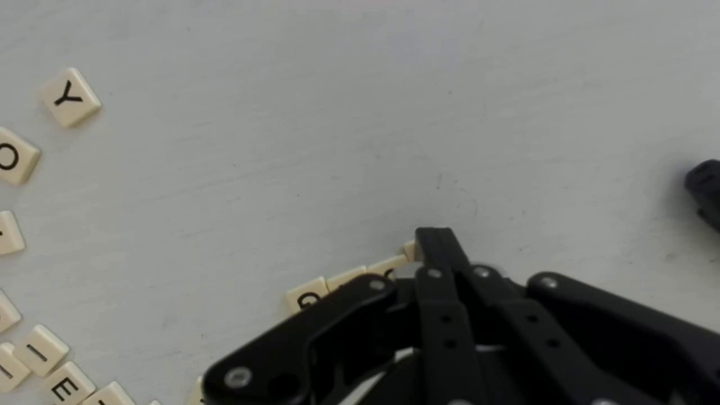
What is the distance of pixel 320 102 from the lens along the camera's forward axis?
0.17 metres

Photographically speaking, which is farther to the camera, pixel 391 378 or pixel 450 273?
pixel 450 273

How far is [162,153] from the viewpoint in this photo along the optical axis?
0.589 feet

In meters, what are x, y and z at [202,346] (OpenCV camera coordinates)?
(-0.075, 0.067, 0.194)

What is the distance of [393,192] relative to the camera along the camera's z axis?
0.18 meters

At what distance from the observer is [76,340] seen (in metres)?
0.20

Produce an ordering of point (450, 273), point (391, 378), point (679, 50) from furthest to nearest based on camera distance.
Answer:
point (679, 50)
point (450, 273)
point (391, 378)

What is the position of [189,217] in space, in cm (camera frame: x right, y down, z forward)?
(-7.7, 0.5, 18.4)

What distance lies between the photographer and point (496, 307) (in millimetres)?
103

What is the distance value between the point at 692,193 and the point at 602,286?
51 millimetres

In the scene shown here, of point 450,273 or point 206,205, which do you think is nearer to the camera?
point 450,273

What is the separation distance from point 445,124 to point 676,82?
0.09 meters

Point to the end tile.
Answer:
[409, 250]

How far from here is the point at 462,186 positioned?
0.18 metres

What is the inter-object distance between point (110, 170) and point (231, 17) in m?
0.09

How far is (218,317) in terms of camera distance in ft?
0.63

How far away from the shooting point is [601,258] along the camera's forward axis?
0.596ft

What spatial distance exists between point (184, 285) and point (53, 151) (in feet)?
0.27
